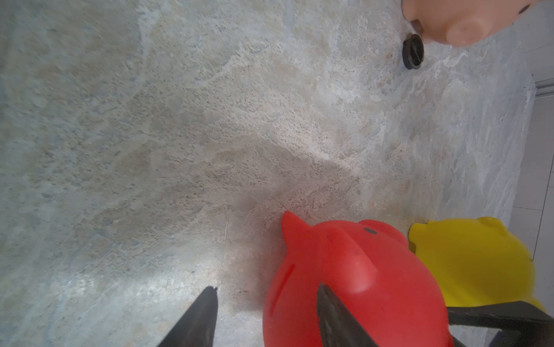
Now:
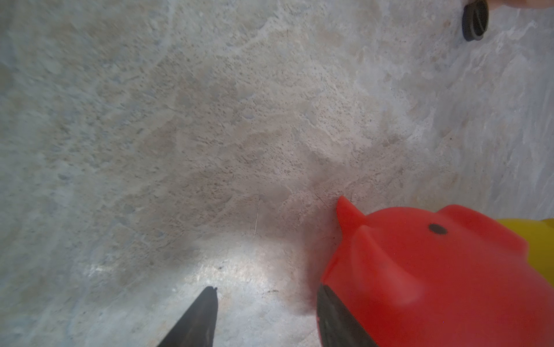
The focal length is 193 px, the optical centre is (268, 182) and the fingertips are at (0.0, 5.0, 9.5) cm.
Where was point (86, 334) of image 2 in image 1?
[65, 338]
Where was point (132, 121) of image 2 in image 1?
[111, 145]
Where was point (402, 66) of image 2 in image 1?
[352, 91]
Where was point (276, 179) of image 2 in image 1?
[243, 190]
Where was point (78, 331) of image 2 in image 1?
[57, 336]
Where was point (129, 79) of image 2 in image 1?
[108, 110]
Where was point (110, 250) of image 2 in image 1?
[89, 259]
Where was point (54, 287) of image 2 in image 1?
[35, 295]
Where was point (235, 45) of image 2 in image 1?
[202, 79]
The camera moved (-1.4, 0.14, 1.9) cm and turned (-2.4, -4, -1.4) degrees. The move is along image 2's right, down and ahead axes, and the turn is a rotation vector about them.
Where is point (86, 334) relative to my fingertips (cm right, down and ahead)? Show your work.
Same point in image 1: (65, 338)
Lens distortion: small
Without the rotation = (65, 338) rotated by (2.4, 4, 1.4) degrees = (94, 311)
Disparity in y = 311 - 334 = -23 px
Pixels from centre = 311 - 182 = 129 px
Depth = (focal length × move down - pixels from centre × move ahead) / disparity = (193 × 0.14 - 129 × 1.9) / (-23) = (27.02 - 245.1) / (-23) = -218.08 / (-23) = 9.5 cm
Right of the camera ≈ -9.0 cm
Down from the camera ≈ 7.0 cm
From the fingertips = (right, down, depth) - fingertips = (-9.0, 7.0, 9.5) - (0.0, 5.0, 9.5) = (-9.0, 2.0, 0.0) cm
Would the fingertips close on that exact spot? no
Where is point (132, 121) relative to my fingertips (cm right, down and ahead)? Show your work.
Same point in image 1: (111, 145)
Lens distortion: small
Without the rotation = (111, 145) rotated by (2.4, 4, 1.4) degrees = (132, 135)
Disparity in y = 135 - 121 = 14 px
Pixels from centre = 135 - 182 = -47 px
Depth = (focal length × move down - pixels from centre × move ahead) / disparity = (193 × 0.14 - (-47) × 1.9) / 14 = (27.02 - (-89.3)) / 14 = 116.32 / 14 = 8.3 cm
Right of the camera ≈ -5.8 cm
Down from the camera ≈ -2.4 cm
From the fingertips = (right, down, depth) - fingertips = (-5.8, -2.4, 8.3) - (0.0, 5.0, 9.5) = (-5.8, -7.4, -1.2) cm
Would the fingertips close on that exact spot? no
